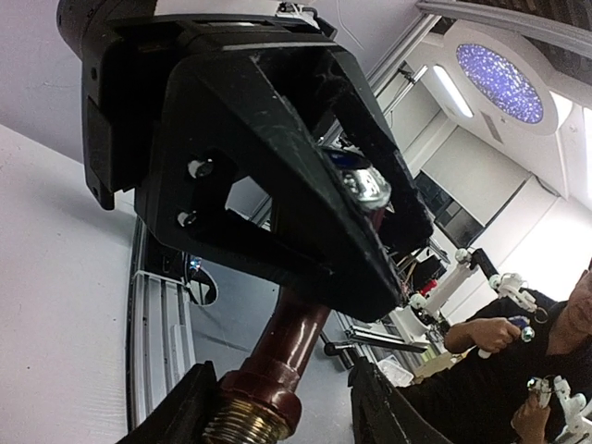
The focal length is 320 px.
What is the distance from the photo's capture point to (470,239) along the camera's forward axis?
493.3cm

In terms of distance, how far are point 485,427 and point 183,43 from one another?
3.314ft

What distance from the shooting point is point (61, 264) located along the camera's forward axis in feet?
1.229

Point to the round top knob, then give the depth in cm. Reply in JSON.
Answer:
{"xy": [363, 182], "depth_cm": 8.9}

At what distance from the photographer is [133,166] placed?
82mm

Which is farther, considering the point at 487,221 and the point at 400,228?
the point at 487,221

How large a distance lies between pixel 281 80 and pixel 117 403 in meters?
0.381

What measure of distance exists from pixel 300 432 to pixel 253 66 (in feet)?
1.688

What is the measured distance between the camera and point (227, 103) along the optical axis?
0.061 m

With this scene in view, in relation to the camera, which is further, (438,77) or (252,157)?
(438,77)

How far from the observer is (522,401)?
0.584 metres

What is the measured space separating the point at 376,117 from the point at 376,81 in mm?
666

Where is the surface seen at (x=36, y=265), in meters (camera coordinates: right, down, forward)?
(-0.350, 0.068, 0.338)

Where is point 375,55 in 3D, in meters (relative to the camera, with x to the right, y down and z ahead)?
(0.204, -0.377, 0.654)

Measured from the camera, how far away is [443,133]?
5825mm

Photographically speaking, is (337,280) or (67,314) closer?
(337,280)

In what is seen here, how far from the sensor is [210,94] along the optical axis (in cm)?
6.0

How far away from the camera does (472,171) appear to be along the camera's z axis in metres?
5.282
